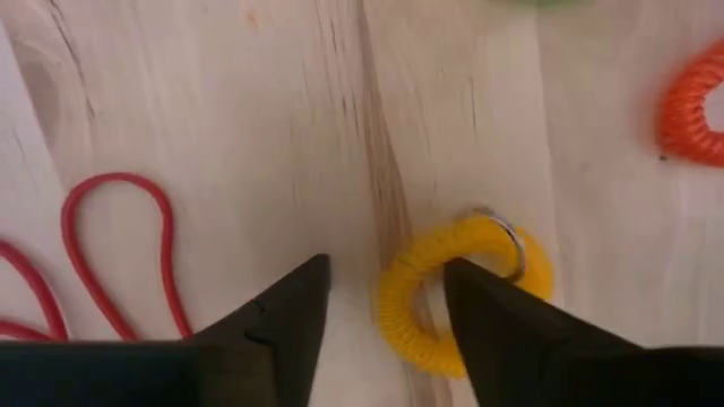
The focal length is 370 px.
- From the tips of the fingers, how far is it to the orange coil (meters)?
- 0.090 m.
